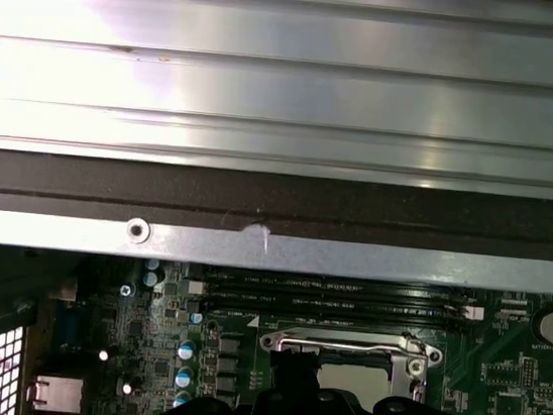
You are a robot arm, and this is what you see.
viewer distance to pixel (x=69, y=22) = 25 cm.
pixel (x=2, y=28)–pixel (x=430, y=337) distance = 32 cm.
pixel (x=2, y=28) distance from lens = 25 cm.
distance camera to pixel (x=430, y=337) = 22 cm.
